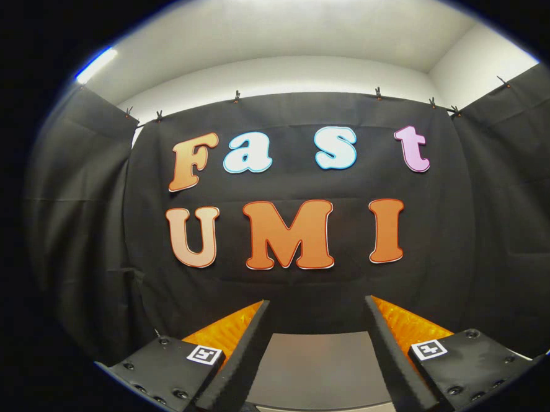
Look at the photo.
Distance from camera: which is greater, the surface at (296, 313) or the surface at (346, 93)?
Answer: The surface at (346, 93).
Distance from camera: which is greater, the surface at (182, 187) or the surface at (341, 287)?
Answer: The surface at (182, 187).
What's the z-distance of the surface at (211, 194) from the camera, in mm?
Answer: 930 mm.
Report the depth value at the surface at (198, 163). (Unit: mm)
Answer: 980 mm.
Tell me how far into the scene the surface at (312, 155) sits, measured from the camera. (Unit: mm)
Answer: 867 mm.
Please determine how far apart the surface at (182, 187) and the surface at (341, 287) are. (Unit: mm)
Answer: 950 mm.
